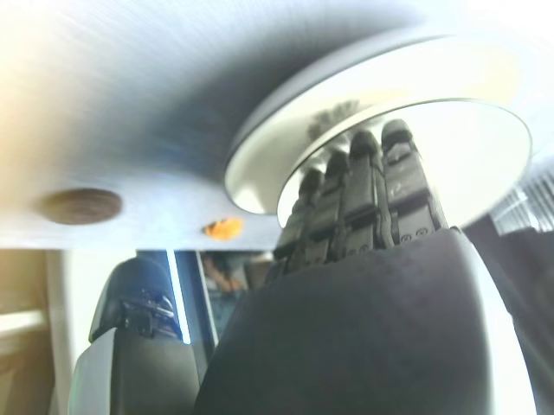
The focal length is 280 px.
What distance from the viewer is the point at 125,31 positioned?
3.91 inches

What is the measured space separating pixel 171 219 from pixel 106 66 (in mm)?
174

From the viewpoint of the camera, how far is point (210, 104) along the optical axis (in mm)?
145

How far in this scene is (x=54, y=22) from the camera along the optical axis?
0.088 metres

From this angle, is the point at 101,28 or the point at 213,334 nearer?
the point at 101,28

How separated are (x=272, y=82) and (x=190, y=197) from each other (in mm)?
131

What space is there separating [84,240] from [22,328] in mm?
461

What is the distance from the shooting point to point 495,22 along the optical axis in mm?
149

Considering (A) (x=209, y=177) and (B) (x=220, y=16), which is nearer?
(B) (x=220, y=16)

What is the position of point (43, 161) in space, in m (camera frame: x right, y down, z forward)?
(-0.128, -0.030, 0.142)

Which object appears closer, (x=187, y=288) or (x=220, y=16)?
(x=220, y=16)

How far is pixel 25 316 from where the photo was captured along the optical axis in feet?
1.693

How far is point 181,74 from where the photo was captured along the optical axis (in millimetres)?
124

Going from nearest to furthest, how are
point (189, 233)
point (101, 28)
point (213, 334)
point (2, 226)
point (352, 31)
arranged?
point (101, 28)
point (352, 31)
point (2, 226)
point (189, 233)
point (213, 334)

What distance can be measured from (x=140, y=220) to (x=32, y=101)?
14.7 centimetres

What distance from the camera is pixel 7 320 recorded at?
0.501 meters

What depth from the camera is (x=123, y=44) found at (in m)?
0.103

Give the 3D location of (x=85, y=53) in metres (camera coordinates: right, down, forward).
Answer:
(-0.076, -0.061, 0.101)

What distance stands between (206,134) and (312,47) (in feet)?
0.249

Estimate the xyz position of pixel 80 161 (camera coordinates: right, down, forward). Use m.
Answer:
(-0.116, -0.032, 0.152)

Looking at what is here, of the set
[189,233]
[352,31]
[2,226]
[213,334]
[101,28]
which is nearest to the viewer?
[101,28]

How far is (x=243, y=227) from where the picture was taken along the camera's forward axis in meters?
0.361

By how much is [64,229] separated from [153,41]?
0.179 metres
